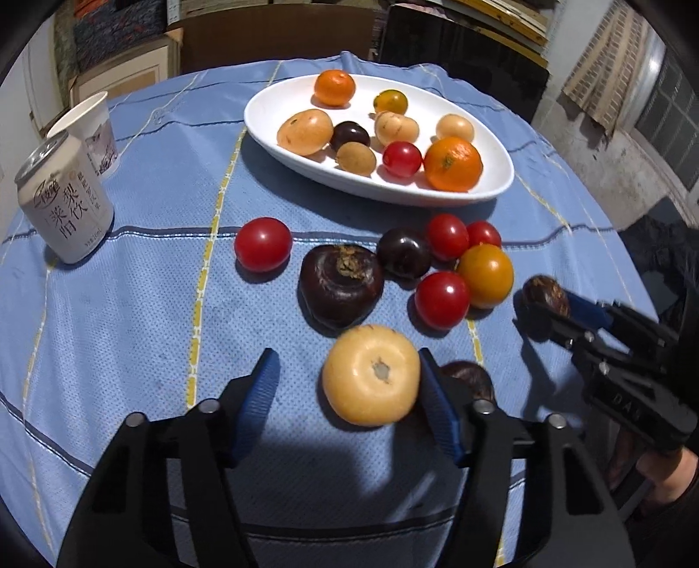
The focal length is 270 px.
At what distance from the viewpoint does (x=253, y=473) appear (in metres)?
0.095

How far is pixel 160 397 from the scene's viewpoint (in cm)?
10.3

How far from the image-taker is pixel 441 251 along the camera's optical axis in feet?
0.508

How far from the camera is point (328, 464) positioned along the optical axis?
10.3 cm

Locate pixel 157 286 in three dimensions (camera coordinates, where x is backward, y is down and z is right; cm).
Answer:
(-13.2, -0.1, -11.1)

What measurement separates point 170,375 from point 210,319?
3.8cm

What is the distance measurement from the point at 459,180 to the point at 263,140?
139mm

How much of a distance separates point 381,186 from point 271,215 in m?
0.073

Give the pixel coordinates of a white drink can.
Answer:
[64, 201]

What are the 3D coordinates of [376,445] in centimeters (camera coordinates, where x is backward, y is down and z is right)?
(-11.0, 7.4, 1.5)

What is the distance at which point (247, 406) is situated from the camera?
7.8 cm

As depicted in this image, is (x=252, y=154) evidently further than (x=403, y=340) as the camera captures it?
Yes

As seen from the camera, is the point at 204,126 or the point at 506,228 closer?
the point at 506,228

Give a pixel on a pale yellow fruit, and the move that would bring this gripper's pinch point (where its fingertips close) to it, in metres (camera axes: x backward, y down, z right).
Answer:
(371,375), offset (0.033, -0.002, 0.010)

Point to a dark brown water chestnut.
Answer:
(546, 295)

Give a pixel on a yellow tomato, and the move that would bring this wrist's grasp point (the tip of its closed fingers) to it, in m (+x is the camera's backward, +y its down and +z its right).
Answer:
(486,275), offset (-0.001, -0.041, 0.076)

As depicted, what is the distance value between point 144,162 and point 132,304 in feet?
0.529

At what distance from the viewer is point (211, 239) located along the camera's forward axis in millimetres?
152

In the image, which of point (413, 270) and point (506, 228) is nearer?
point (413, 270)

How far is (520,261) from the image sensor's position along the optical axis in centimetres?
18.4

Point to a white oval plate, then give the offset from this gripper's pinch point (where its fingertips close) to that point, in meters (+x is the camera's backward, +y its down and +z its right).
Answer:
[503, 184], offset (-0.048, -0.118, 0.127)

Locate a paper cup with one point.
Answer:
(90, 131)

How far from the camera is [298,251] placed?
15.6 cm
